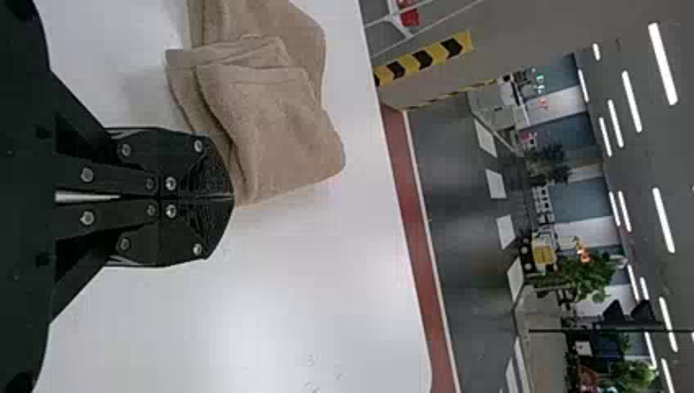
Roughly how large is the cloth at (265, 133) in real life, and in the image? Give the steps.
True size ≈ 15.7 cm
Edge pixels: (221, 43), (292, 189)
Size in pixels = √((292 − 221)² + (189 − 43)²) = 162 px
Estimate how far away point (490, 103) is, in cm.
664.1
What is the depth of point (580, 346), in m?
10.59
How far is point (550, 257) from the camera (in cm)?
797.8
